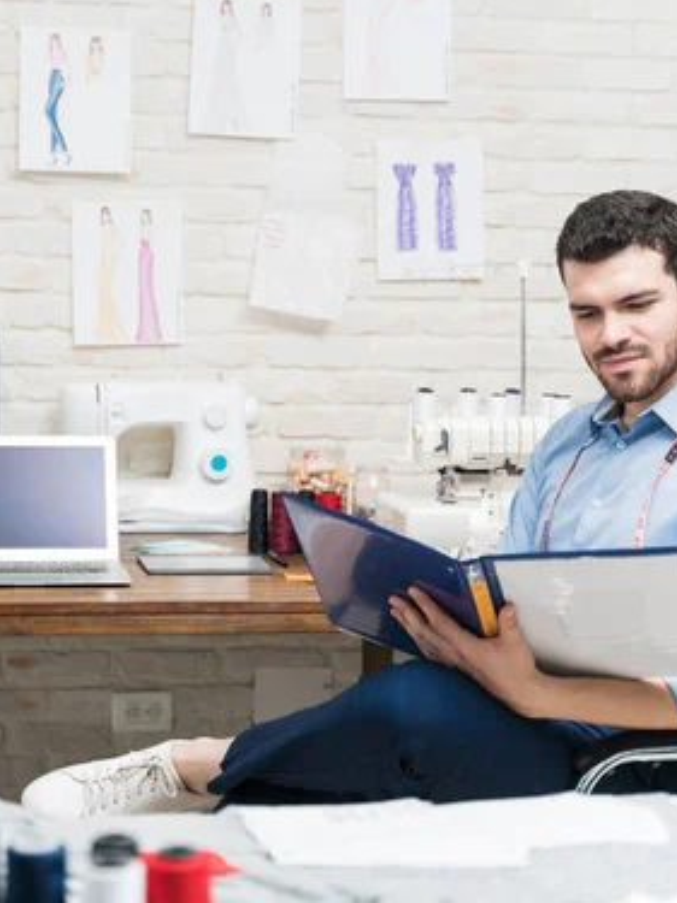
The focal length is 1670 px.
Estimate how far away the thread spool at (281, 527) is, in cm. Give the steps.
Opposite edges: (273, 491), (285, 556)
Real size: about 11.8 cm
Size in the image = sqrt((285 - 273)^2 + (556 - 491)^2) = 66 px
Distance = focal length * real size / size in the image = 1670 * 11.8 / 66 = 298.6 cm
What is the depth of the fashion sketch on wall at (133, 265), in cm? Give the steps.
Opposite edges: (126, 200), (126, 346)
Real size: about 30.1 cm
Size in the image = 346 - 200 = 146 px
Distance = focal length * real size / size in the image = 1670 * 30.1 / 146 = 344.3 cm
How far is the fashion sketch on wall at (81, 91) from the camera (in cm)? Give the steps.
Opposite edges: (73, 28), (73, 174)
Real size: about 29.7 cm
Size in the image = 174 - 28 = 146 px
Distance = focal length * real size / size in the image = 1670 * 29.7 / 146 = 339.7 cm
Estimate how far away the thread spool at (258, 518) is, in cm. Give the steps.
Opposite edges: (258, 488), (258, 556)
Real size: about 12.5 cm
Size in the image = 556 - 488 = 68 px
Distance = focal length * real size / size in the image = 1670 * 12.5 / 68 = 307.0 cm
